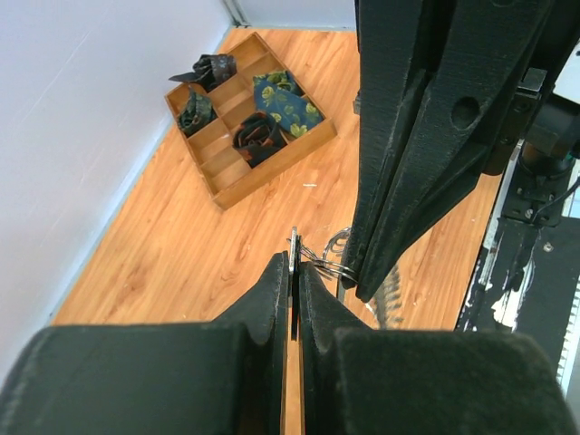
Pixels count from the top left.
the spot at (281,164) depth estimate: 66.0 cm
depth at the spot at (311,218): 61.7 cm
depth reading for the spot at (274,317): 8.3 cm
